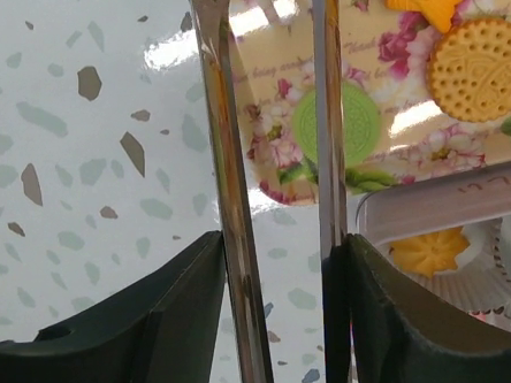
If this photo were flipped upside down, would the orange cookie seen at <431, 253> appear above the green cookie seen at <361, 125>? yes
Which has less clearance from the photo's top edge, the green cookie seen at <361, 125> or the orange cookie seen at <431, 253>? the green cookie
